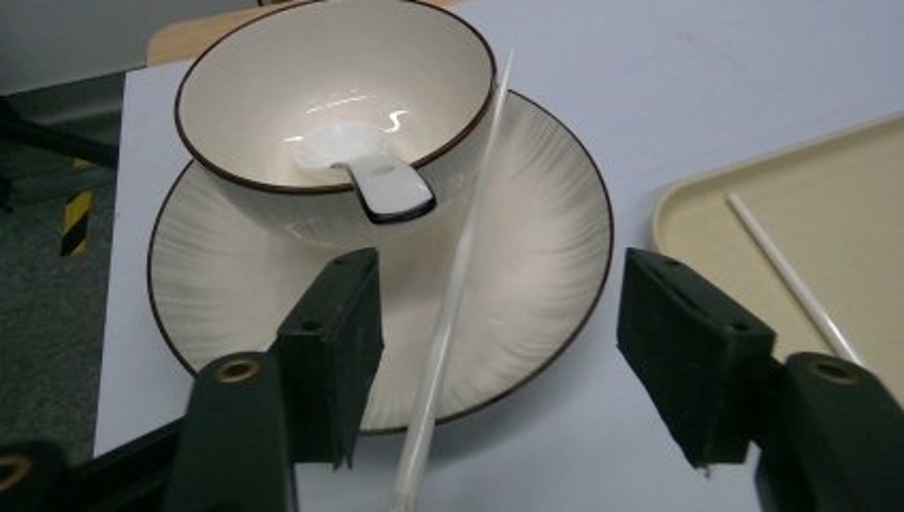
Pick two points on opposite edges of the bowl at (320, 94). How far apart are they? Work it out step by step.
Physical span ≈ 10.5 cm
Opposite edges: (178, 123), (487, 123)
Apparent span = 487 - 178 = 309 px
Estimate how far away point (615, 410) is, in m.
0.169
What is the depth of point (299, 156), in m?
0.201
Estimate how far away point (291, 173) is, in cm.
19.8
